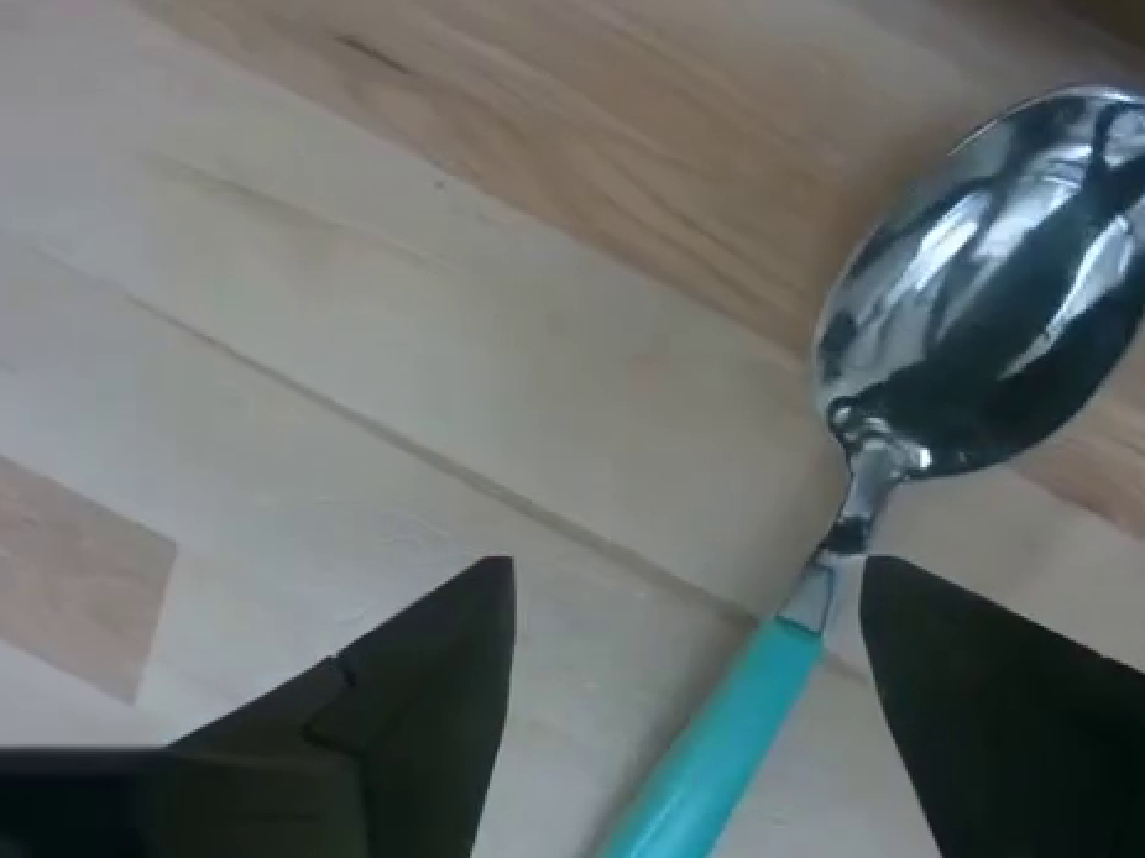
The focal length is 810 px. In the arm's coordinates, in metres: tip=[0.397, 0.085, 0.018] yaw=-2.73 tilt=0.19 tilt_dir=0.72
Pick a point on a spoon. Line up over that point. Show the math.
Spoon: pixel (992, 293)
Spot straight below the gripper: (709, 493)
Error right in the picture ≈ 0.033 m
Error up in the picture ≈ 0.039 m
Picture right, in the arm's axes = (cos(yaw), sin(yaw)) = (cos(-2.73), sin(-2.73)) = (-0.916, -0.400)
Picture up, in the arm's axes = (-sin(yaw), cos(yaw)) = (0.400, -0.916)
Move = error right × picture right + error up × picture up = 0.033 × (-0.916, -0.400) + 0.039 × (0.400, -0.916) = (-0.015, -0.049) m
Target = tip + move = (0.397, 0.085) + (-0.015, -0.049) = (0.382, 0.036) m
Distance to move = √((-0.015)² + (-0.049)²) = 0.051 m
Already lined up (within 0.02 m)? 0.051 ≥ 0.02, so no
